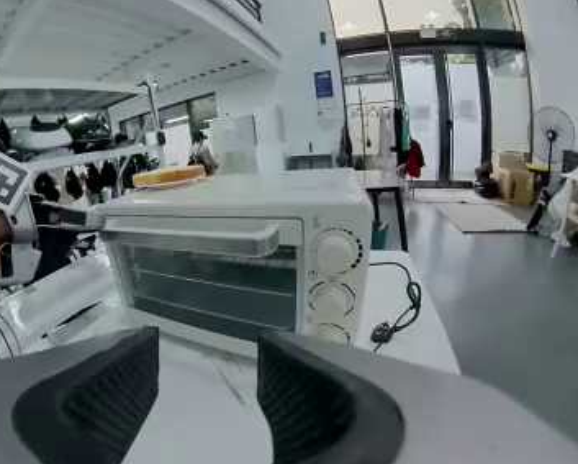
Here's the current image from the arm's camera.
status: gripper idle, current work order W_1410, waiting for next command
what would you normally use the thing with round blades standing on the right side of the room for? blowing air to cool people down
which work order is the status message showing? W_1410
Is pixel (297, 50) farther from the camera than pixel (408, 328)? Yes
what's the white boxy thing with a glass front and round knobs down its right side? it's a white toaster oven.
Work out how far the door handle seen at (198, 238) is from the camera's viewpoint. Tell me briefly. The camera is 0.26 m from the door handle seen at (198, 238).
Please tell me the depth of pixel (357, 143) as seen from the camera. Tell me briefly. About 4.16 m from the camera.
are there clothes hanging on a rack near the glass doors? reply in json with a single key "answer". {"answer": "yes"}
